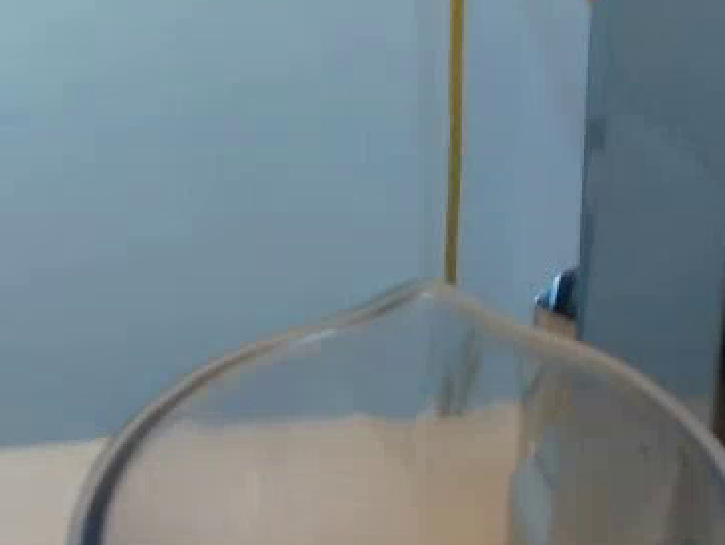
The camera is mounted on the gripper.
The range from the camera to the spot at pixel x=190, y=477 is 0.106 m.
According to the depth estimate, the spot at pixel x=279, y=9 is 0.995 m from the camera.
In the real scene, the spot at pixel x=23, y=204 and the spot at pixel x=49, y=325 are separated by 0.105 m, point to point.
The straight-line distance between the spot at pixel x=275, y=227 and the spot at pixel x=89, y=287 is 0.166 m.
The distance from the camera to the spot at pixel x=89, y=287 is 1.038 m.
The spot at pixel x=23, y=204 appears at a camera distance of 1.020 m.
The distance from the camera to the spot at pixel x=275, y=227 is 1.030 m.
